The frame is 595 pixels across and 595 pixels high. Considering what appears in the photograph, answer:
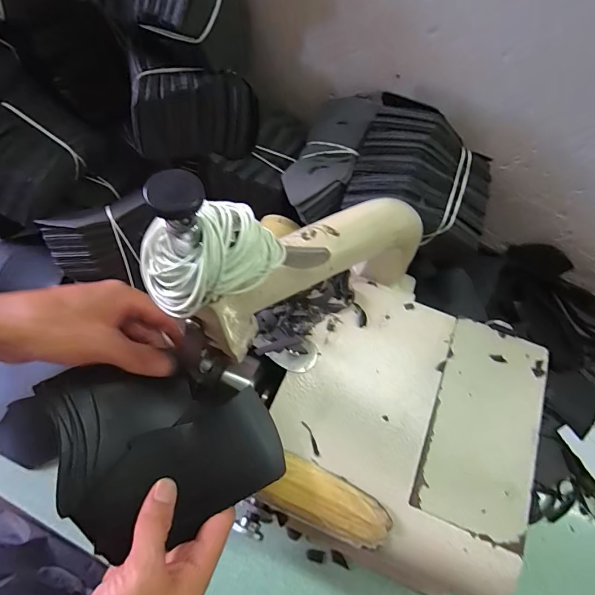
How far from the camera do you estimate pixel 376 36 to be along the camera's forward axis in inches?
15.53

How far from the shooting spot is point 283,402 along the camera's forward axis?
333 millimetres

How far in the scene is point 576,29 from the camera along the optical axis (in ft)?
1.029

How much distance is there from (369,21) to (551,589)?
2.039ft

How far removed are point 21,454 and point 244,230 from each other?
1.449 ft

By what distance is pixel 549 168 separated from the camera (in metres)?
0.424

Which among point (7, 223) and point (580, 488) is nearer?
point (580, 488)

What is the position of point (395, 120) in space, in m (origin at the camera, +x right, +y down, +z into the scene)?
(0.097, -0.174, 0.376)

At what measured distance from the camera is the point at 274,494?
1.017ft

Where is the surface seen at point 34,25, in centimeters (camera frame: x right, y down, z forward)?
(-28.0, -29.0, 40.8)

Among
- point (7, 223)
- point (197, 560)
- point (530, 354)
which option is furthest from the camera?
point (7, 223)

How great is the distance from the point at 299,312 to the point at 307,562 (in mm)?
268

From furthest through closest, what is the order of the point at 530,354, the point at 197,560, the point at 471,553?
1. the point at 530,354
2. the point at 471,553
3. the point at 197,560

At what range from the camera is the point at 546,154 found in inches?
16.21

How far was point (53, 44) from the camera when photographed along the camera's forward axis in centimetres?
41.8

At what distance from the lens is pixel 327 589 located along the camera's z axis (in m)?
0.397

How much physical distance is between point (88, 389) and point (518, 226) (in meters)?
0.525

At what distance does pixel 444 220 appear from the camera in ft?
1.243

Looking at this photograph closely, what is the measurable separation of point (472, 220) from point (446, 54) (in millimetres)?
163

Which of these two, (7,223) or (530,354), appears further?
(7,223)

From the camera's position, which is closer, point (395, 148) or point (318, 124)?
point (395, 148)

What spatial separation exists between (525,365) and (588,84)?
26.0 cm

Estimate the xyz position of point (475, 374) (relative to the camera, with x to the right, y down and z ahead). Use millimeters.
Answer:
(165, 72, 355)
